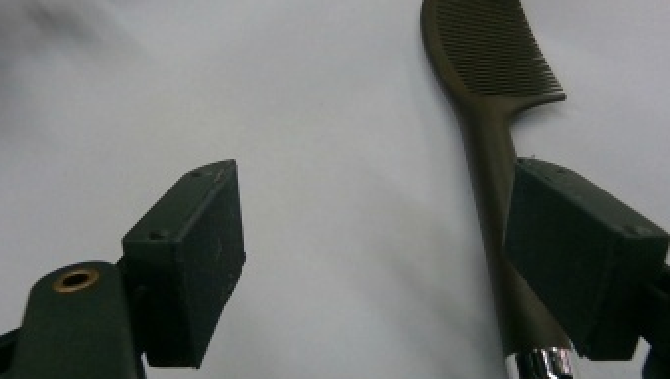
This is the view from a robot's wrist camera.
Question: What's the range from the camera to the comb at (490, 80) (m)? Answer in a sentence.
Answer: Seen from the camera, the comb at (490, 80) lies at a depth of 0.191 meters.

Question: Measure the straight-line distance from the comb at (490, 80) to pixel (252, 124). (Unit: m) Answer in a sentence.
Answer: The distance of the comb at (490, 80) from pixel (252, 124) is about 0.116 meters.

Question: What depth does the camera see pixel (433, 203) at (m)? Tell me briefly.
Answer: The picture puts pixel (433, 203) at a depth of 0.172 meters.

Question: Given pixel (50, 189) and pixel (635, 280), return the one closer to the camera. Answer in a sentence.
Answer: In the comparison between pixel (50, 189) and pixel (635, 280), the closer to the camera is pixel (635, 280).

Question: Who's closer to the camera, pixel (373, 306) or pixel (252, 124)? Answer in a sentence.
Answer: From the camera's viewpoint, the closer of pixel (373, 306) and pixel (252, 124) is pixel (373, 306).

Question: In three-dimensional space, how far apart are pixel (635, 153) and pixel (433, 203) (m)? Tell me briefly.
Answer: As the crow flies, pixel (635, 153) to pixel (433, 203) is 0.079 meters.

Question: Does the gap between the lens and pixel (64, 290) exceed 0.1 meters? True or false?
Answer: false

